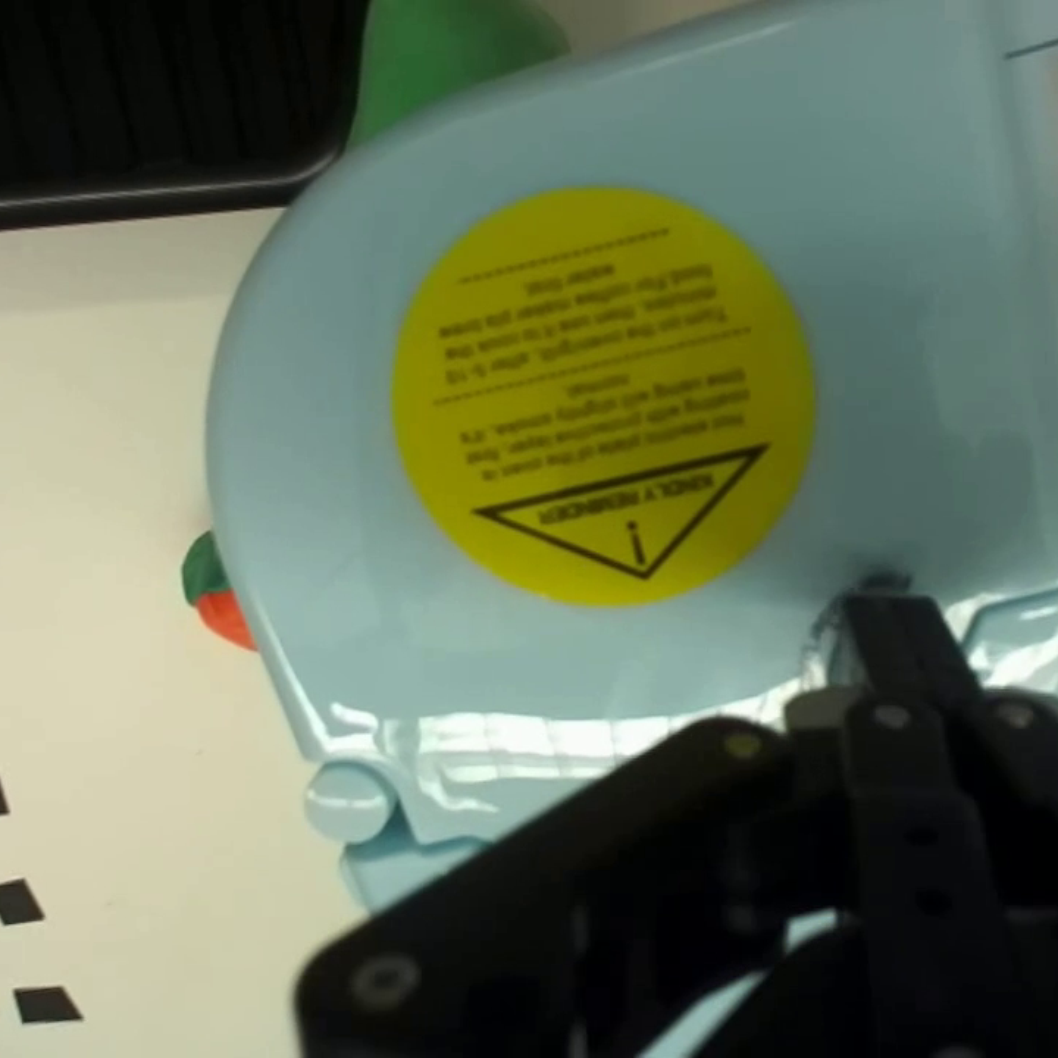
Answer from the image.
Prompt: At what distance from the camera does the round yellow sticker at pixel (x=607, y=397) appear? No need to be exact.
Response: around 16 cm

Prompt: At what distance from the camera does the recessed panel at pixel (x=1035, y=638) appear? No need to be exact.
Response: around 18 cm

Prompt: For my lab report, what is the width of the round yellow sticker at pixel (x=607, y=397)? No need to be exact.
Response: around 6 cm

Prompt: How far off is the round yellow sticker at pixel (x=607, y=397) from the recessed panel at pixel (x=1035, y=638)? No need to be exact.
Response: around 8 cm

